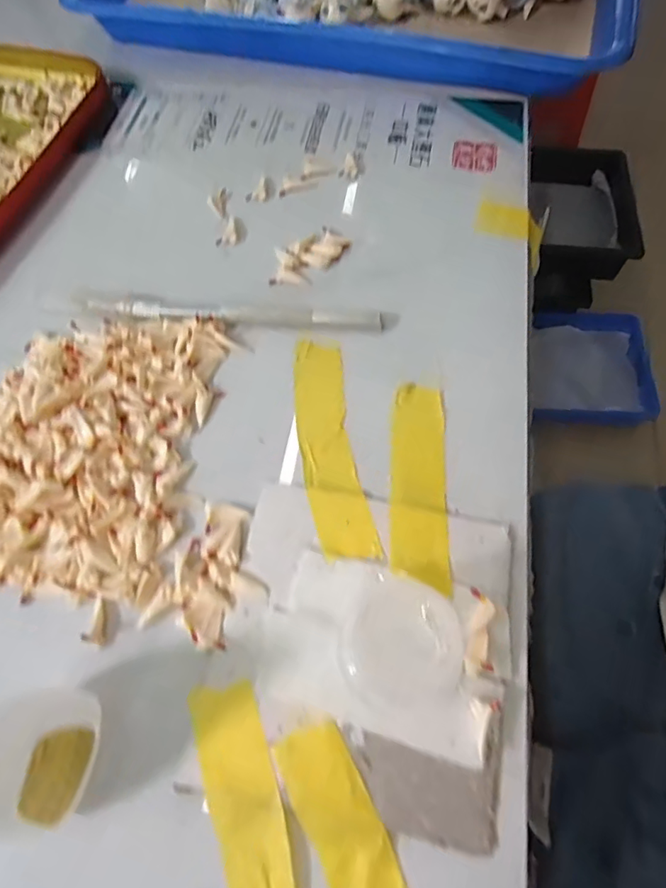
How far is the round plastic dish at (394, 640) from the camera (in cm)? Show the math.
Edges: (401, 575), (402, 710)
True span ≈ 4.2 cm
Span in the image = sqrt((402 - 401)^2 + (710 - 575)^2) = 135 px
Focal length ≈ 520 px
Depth = focal length * true span / span in the image = 520 * 4.2 / 135 = 16.2 cm
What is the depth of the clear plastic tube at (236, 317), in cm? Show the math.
Edges: (81, 307), (393, 324)
True span ≈ 13.7 cm
Span in the image = sqrt((393 - 81)^2 + (324 - 307)^2) = 312 px
Depth = focal length * true span / span in the image = 520 * 13.7 / 312 = 22.8 cm
